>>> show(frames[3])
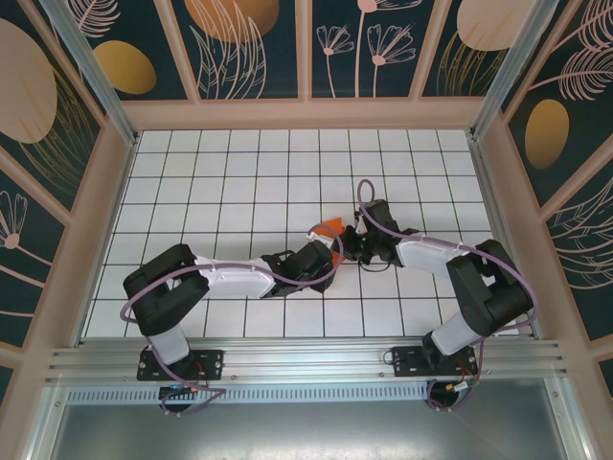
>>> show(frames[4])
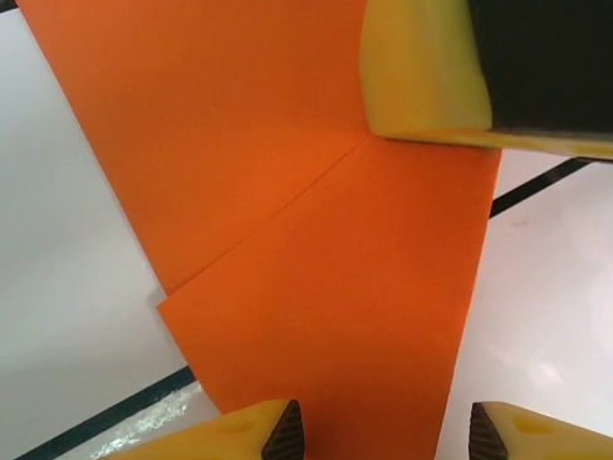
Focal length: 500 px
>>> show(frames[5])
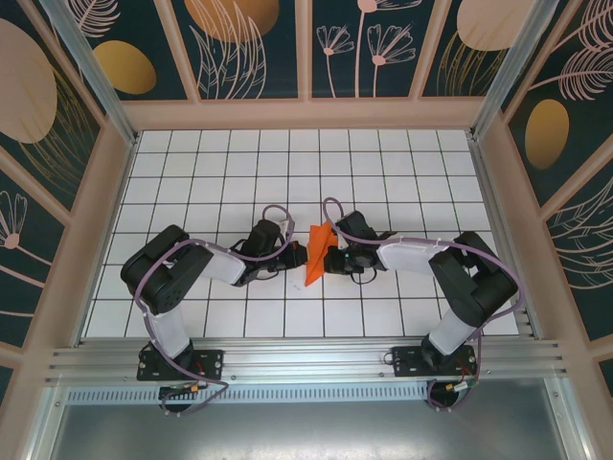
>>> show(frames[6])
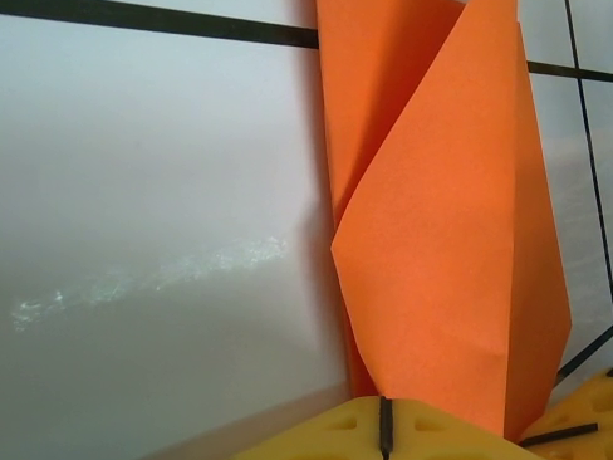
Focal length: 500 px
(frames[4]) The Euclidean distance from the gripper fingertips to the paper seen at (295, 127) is 7.4 centimeters.
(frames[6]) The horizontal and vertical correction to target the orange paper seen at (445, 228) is 1.2 centimeters right and 2.9 centimeters up.
